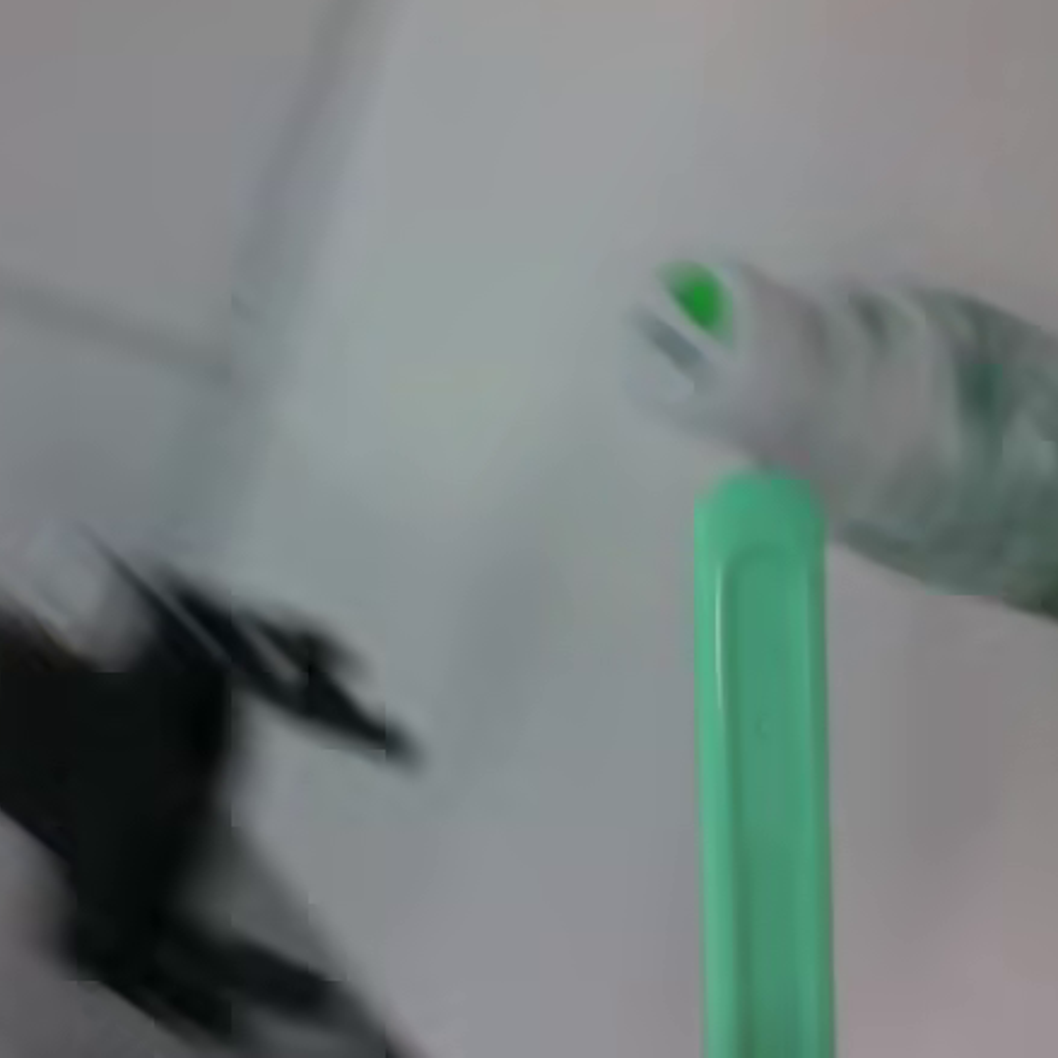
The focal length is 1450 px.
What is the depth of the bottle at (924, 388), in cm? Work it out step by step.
Real size ≈ 5.6 cm
Edges: (869, 556), (956, 295)
Size in pixels = √((956 − 869)² + (556 − 295)²) = 275 px
Distance = focal length × real size / size in pixels = 1450 × 5.6 / 275 = 29.5 cm
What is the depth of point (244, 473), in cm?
80.1
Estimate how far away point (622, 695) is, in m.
0.529
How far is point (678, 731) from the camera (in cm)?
50.2
